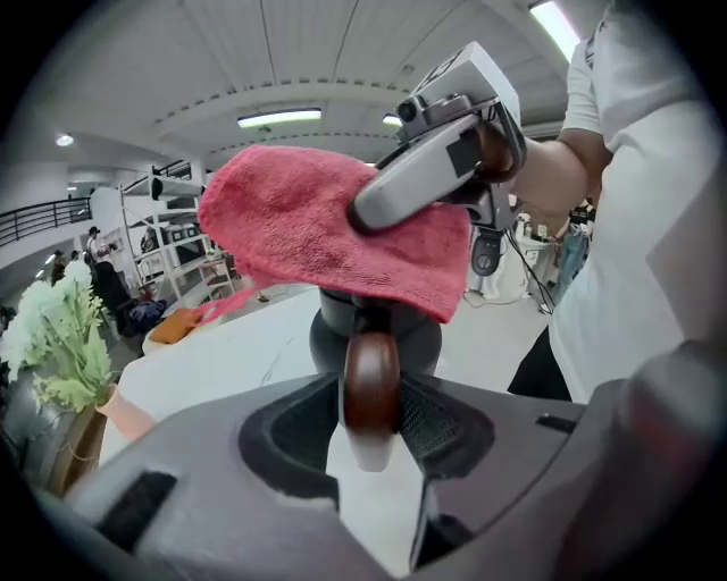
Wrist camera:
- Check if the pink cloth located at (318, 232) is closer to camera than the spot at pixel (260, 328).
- Yes
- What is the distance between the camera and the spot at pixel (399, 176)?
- 9cm
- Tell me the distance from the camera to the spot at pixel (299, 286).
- 256cm
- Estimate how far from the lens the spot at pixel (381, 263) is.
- 10cm
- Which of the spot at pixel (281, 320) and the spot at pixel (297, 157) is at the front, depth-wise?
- The spot at pixel (297, 157)
